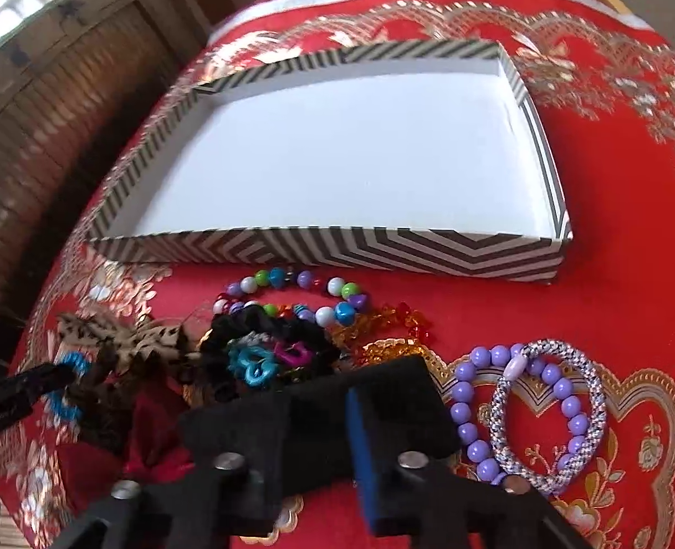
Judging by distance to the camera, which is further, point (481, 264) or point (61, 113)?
point (61, 113)

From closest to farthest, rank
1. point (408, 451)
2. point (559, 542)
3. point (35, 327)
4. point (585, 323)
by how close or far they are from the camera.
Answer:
1. point (559, 542)
2. point (408, 451)
3. point (585, 323)
4. point (35, 327)

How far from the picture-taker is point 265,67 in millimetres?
304

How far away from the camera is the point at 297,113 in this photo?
28.7 centimetres

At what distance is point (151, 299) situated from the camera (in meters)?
0.219

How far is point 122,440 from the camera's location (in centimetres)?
16.0

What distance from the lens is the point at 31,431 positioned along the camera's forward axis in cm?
19.2

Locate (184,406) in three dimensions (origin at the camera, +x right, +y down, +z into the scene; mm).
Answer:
(-74, 63, 145)

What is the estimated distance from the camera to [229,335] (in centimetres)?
15.3

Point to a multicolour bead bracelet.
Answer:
(292, 292)

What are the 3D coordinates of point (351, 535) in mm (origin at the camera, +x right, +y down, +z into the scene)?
(8, 110, 115)

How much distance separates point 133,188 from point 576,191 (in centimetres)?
35.6

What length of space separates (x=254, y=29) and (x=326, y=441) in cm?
53.1

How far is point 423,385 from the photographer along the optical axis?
0.398 feet

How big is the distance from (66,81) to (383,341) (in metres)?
0.630

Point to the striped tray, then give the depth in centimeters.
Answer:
[325, 245], 16.4 centimeters

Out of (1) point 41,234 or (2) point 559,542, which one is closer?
(2) point 559,542

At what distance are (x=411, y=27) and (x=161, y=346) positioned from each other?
1.336 feet

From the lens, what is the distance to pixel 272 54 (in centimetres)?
37.6

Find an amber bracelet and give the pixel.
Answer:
(391, 319)
